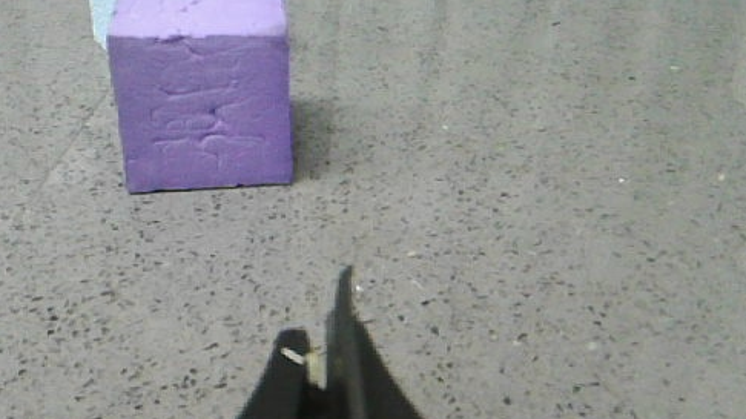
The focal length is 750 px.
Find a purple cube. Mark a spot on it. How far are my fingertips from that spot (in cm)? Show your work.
Where the fingertips would meet: pixel (329, 384), depth ≈ 11.7 cm
Purple cube: pixel (203, 80), depth ≈ 25.0 cm
Ahead = object depth − fingertip depth = 25.0 − 11.7 = 13.3 cm
Right of the fingertips ≈ -3.8 cm
Down from the fingertips ≈ -6.4 cm
Straight-line distance = √(ahead² + right² + down²) = √(13.3² + (-3.8)² + (-6.4)²) = 15.2 cm
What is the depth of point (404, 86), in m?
0.345
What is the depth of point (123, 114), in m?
0.253
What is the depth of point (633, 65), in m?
0.364
